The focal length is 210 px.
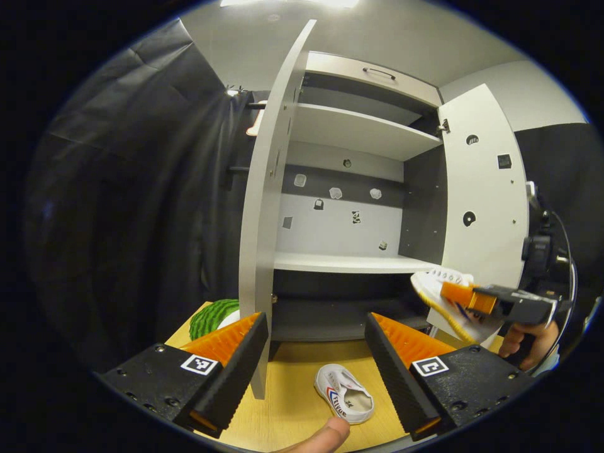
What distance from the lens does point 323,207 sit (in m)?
0.696

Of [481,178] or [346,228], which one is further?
[346,228]

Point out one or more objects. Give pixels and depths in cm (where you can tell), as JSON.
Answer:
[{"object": "shoe cabinet", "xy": [350, 189], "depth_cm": 70.2}, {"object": "wooden floor", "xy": [294, 408]}]

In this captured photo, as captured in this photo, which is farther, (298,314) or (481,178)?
(298,314)

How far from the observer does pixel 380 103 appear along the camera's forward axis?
21.88 inches

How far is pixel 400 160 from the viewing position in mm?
711

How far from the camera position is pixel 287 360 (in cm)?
42.1

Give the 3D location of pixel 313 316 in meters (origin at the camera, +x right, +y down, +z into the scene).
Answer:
(0.026, 0.277, 0.498)

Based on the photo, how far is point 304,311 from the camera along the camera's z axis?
522 millimetres

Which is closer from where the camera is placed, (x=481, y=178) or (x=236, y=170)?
(x=481, y=178)

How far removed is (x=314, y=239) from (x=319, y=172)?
0.885 feet

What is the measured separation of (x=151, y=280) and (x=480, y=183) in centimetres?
109.4

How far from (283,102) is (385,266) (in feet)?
1.375

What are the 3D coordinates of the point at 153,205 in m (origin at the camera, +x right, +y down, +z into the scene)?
(-0.552, -0.088, 0.588)

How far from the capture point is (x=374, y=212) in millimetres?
712

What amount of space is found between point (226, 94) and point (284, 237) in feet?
3.319

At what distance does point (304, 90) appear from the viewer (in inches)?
21.50

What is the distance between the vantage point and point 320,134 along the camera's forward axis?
595 millimetres
